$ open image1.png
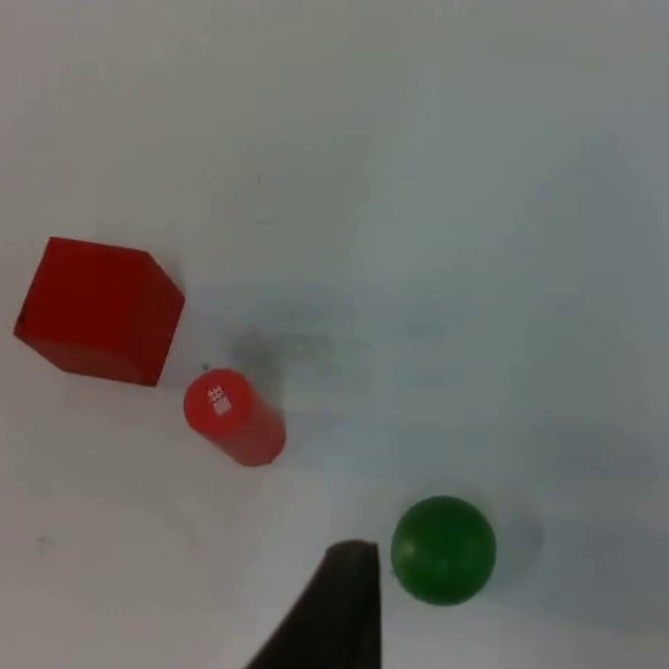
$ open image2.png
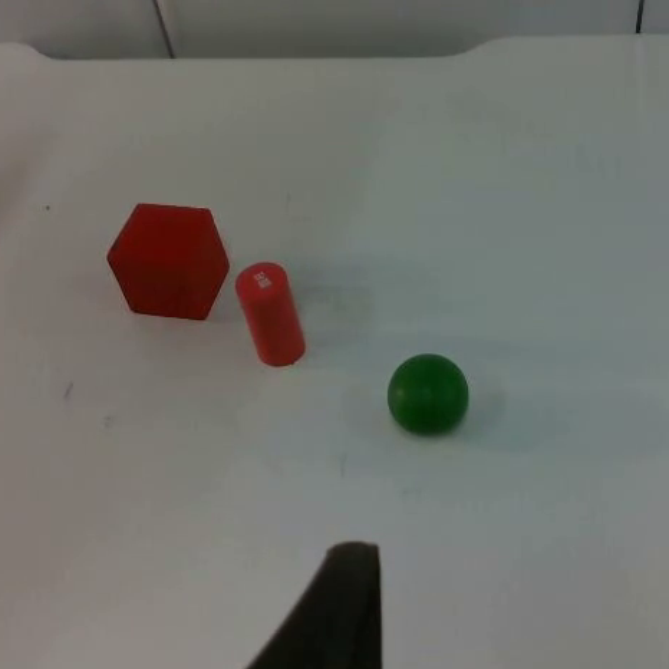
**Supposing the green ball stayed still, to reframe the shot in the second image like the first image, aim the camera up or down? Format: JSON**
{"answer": "up"}

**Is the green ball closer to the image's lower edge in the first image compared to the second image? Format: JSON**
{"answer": "yes"}

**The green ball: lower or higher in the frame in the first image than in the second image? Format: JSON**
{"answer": "lower"}

